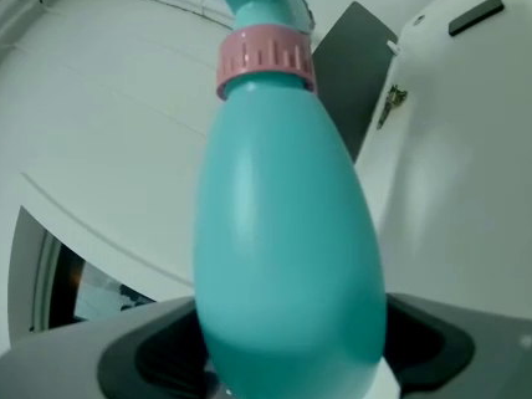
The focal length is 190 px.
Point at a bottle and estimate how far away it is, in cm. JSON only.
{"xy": [290, 291], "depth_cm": 5.7}
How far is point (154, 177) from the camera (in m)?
0.527
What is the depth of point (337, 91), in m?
0.443
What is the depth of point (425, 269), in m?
0.204
